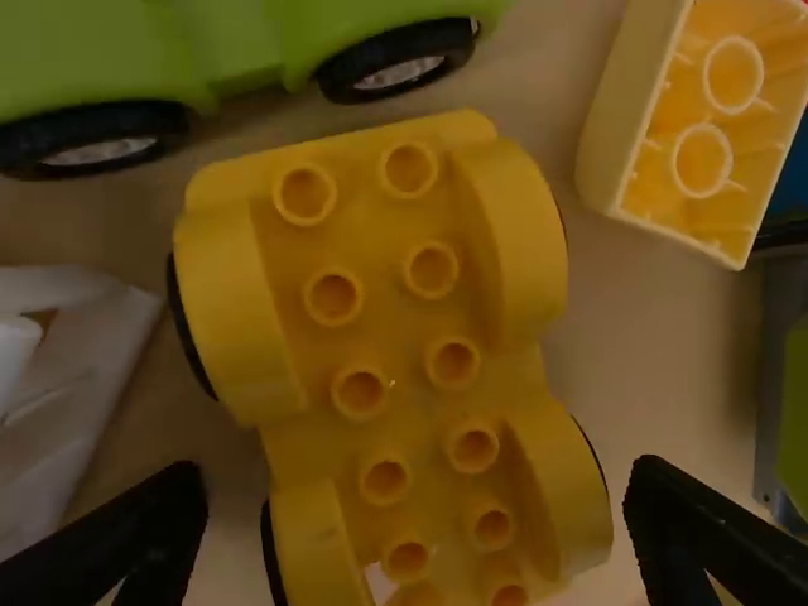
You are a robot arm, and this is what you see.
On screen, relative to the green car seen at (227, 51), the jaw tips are lower.
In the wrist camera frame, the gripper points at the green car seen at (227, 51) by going up.
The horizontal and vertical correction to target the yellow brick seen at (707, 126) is 55 millimetres right and 63 millimetres up.
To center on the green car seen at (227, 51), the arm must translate left.
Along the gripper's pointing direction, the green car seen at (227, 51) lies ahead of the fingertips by 9 millimetres.
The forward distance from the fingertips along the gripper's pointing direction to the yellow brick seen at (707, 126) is 28 millimetres.
